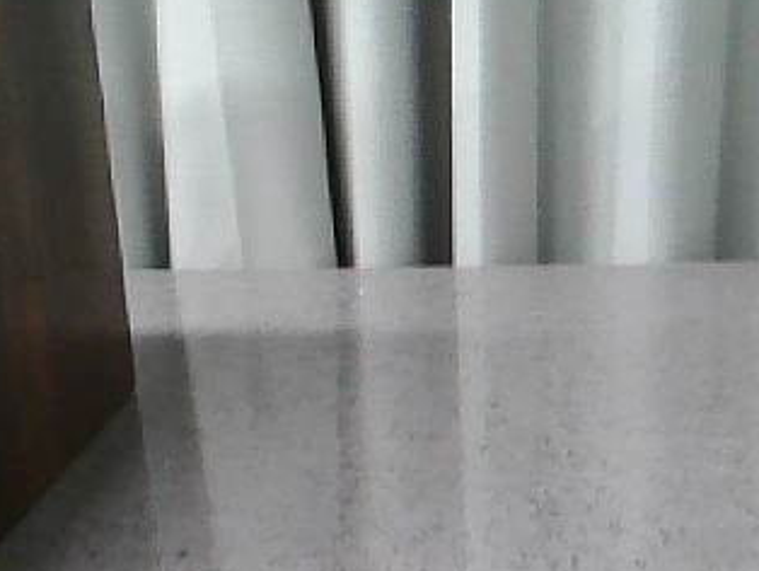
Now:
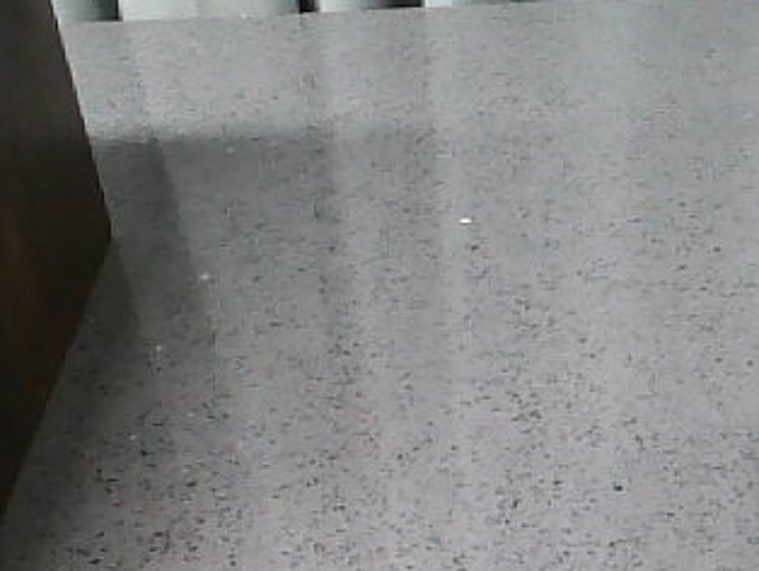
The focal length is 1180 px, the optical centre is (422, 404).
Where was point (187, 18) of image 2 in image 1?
[232, 268]
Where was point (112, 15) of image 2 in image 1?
[163, 265]
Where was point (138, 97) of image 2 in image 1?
[178, 311]
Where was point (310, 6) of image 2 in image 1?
[349, 265]
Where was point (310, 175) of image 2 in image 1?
[335, 358]
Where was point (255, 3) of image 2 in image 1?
[297, 261]
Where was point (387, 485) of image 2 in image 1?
[392, 558]
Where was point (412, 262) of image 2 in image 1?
[431, 412]
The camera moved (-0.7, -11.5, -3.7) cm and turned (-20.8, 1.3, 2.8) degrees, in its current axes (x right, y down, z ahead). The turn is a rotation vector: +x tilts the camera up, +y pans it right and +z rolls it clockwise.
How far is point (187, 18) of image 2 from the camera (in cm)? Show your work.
In image 1: (232, 268)
Lens distortion: small
With the camera's turn undone = (232, 268) rotated by (20.8, -1.3, -2.8) degrees = (162, -196)
Parallax in y = -196 − 18 = -214 px
Pixels from centre = -196 − 404 = -600 px
Depth = (focal length × move down − pixels from centre × move ahead) ÷ parallax = (1180 × (-11.5) − (-600) × (-3.7)) ÷ (-214) = (-13570 − 2220) ÷ (-214) = -15790 ÷ (-214) = 73.8 cm
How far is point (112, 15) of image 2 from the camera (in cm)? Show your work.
In image 1: (163, 265)
Lens distortion: small
With the camera's turn undone = (163, 265) rotated by (20.8, -1.3, -2.8) degrees = (83, -197)
Parallax in y = -197 − 15 = -212 px
Pixels from centre = -197 − 404 = -601 px
Depth = (focal length × move down − pixels from centre × move ahead) ÷ parallax = (1180 × (-11.5) − (-601) × (-3.7)) ÷ (-212) = (-13570 − 2223.7) ÷ (-212) = -15793.7 ÷ (-212) = 74.5 cm
